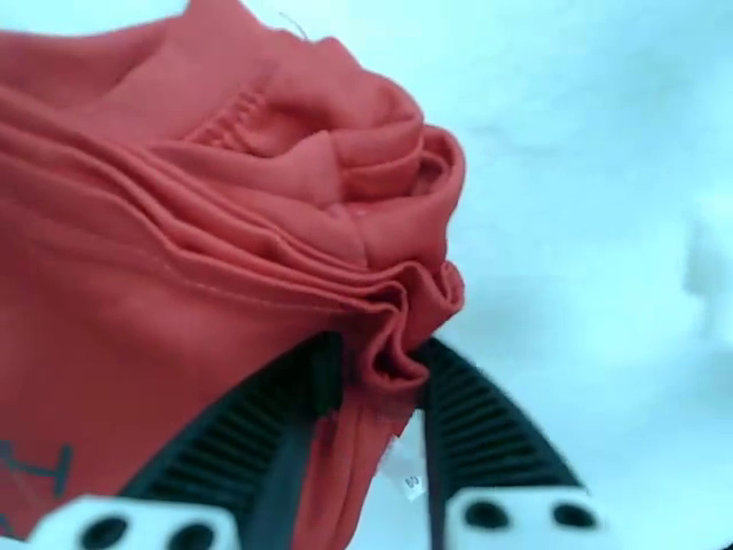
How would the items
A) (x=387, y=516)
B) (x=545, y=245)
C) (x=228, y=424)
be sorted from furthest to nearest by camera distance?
(x=387, y=516), (x=545, y=245), (x=228, y=424)

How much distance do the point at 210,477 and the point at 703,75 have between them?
128 mm

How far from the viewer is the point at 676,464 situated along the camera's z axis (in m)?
0.182

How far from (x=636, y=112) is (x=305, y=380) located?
0.094 metres

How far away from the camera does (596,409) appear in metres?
0.167

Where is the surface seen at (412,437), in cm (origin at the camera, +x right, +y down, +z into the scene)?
(1.9, 5.5, 16.9)

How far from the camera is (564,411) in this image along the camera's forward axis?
6.57 inches

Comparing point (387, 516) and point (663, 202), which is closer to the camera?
point (663, 202)

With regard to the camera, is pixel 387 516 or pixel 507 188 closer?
pixel 507 188

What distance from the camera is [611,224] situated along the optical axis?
131 mm

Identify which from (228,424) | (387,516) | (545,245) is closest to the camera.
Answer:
(228,424)

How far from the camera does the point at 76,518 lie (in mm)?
72

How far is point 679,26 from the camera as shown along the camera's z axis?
0.352ft

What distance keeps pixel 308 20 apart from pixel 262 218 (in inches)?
1.70

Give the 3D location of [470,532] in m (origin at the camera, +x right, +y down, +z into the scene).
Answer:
(0.016, 0.036, 0.072)

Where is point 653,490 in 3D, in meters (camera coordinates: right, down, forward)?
(0.108, 0.080, 0.189)

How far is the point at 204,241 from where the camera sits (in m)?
0.120

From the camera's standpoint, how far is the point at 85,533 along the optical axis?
70 millimetres

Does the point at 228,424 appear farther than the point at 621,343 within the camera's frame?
No

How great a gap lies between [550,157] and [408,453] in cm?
10.4

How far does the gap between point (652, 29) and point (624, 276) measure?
0.062 meters

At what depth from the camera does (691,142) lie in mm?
120

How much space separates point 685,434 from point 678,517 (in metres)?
0.047
